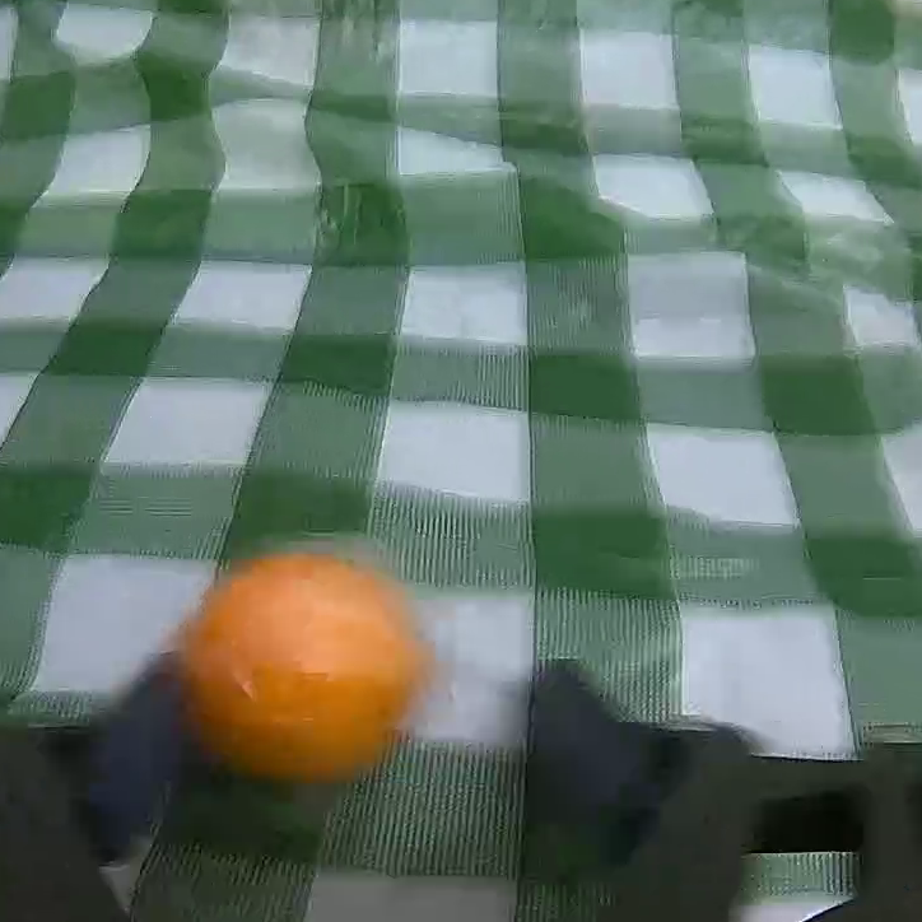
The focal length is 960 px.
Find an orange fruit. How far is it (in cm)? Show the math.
Position in the image: (299, 661)
Edge pixels: (248, 773), (348, 560)
Apparent size = sqrt((348 - 248)**2 + (773 - 560)**2) = 235 px
Actual size ~ 3.7 cm
Depth = focal length * actual size / apparent size = 960 * 3.7 / 235 = 15.1 cm
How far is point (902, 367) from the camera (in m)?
0.222
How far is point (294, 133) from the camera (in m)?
0.280
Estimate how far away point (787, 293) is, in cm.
24.0
